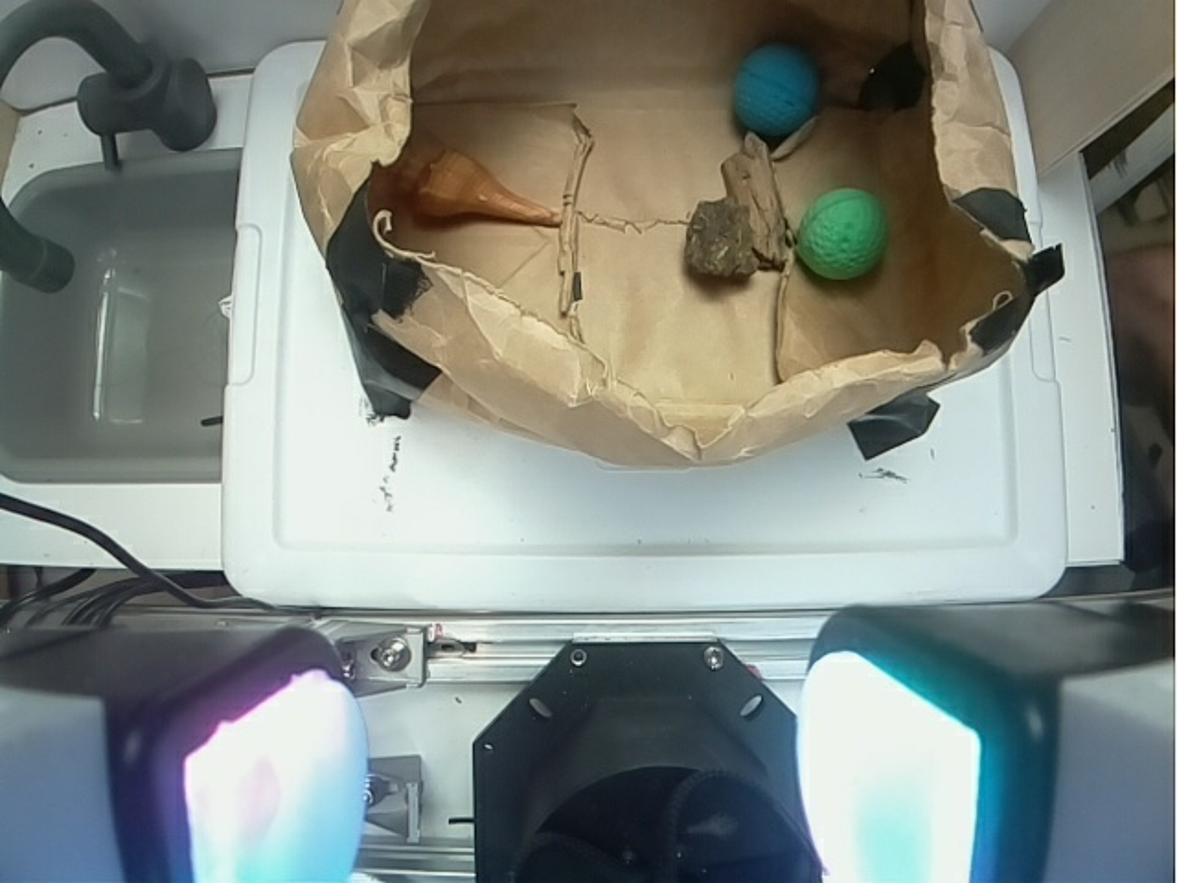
> How much jaw opening does the green ball require in inches? Number only.
1.5
> Looking at this photo, is the green ball or the grey sink farther from where the picture was taken?
grey sink
> what is distance between the green ball at [843, 236] and the grey sink at [113, 332]
Measure in inches. Number only.
15.5
> distance from camera to the white platform in inches? Number only.
11.4
